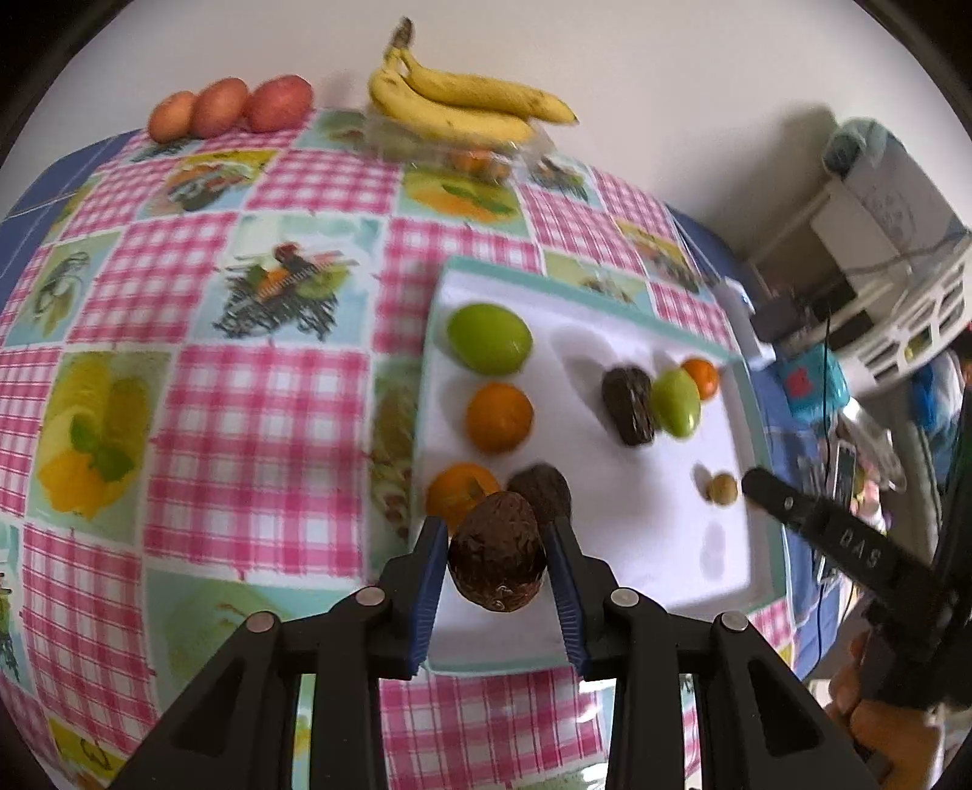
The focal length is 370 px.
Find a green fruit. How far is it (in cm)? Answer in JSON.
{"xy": [491, 338], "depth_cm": 19.7}
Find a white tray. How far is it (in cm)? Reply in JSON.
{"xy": [700, 558], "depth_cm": 23.2}
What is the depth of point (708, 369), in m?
0.262
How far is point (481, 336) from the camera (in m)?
0.197
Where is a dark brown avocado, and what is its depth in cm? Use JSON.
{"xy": [497, 561], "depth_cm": 10.9}
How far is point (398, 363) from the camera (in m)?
0.211
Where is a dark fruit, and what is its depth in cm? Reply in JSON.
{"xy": [626, 388], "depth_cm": 22.4}
